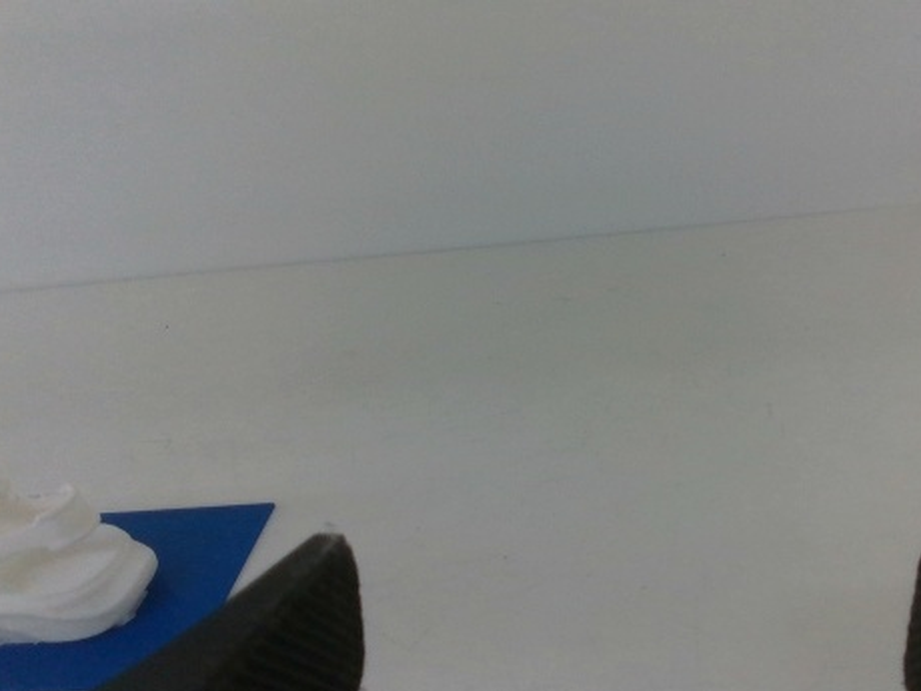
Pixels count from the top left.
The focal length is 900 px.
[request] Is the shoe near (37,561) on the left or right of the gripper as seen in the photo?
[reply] Pretty sure it's left.
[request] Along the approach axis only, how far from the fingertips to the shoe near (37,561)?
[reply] About 19.9 centimetres.
